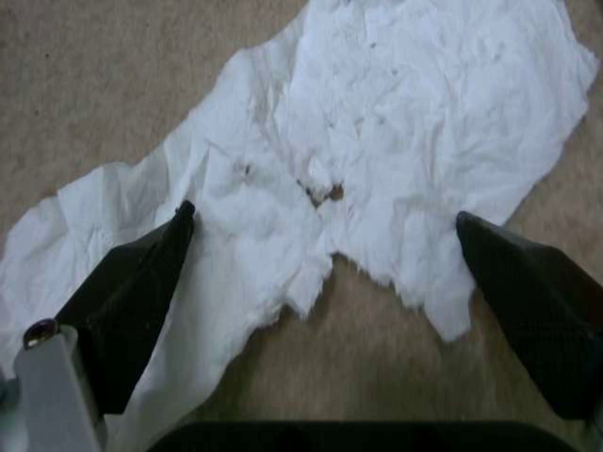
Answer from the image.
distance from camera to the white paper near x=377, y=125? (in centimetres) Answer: approximately 12.4 cm
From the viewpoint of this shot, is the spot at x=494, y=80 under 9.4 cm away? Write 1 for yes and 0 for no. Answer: 0
